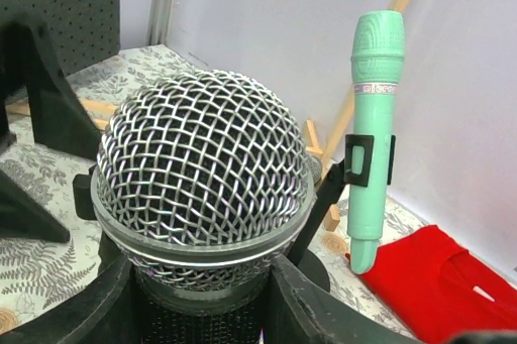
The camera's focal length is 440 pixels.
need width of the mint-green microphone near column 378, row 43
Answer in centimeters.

4.0 centimeters

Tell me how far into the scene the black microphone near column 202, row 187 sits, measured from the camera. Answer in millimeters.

89 millimeters

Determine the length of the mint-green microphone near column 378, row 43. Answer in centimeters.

23.2 centimeters

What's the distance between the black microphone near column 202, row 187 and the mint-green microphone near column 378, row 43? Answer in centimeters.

34.3 centimeters

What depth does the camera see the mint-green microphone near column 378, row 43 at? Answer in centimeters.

36.9 centimeters

